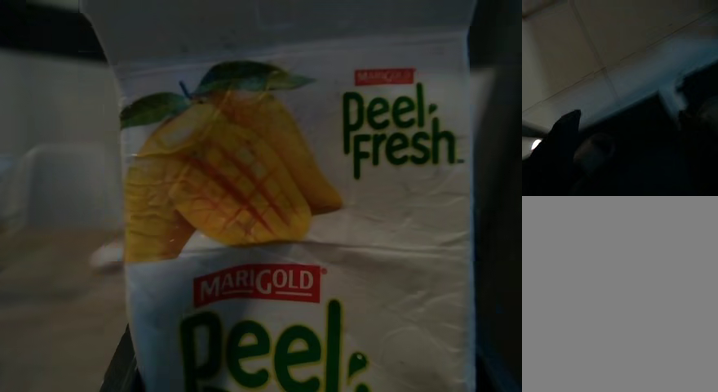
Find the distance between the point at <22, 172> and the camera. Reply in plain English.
Roughly 85.6 cm from the viewpoint.
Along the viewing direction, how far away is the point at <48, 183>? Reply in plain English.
The depth is 85.8 cm.
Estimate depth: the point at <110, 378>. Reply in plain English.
I'd estimate 6.7 cm.
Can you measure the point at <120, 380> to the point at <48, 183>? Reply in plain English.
About 95.2 cm apart.
